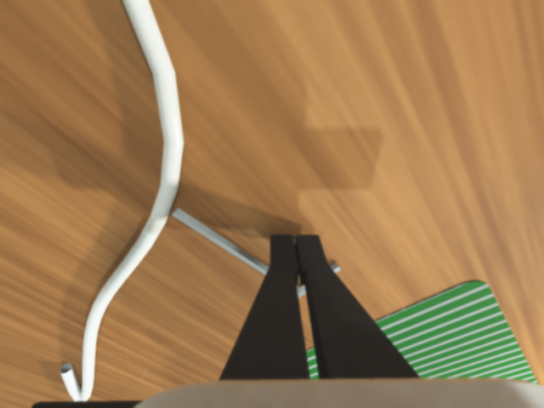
the hex key at (232, 246) / pixel (137, 201) distance (meters) = 0.040
farther object (pixel (9, 357) | the hex key at (232, 246)) = pixel (9, 357)
distance from camera to pixel (137, 201) (meters) = 0.087
farther target (pixel (70, 184), pixel (102, 382)) = pixel (102, 382)
pixel (477, 218) range from camera (meters) = 0.093
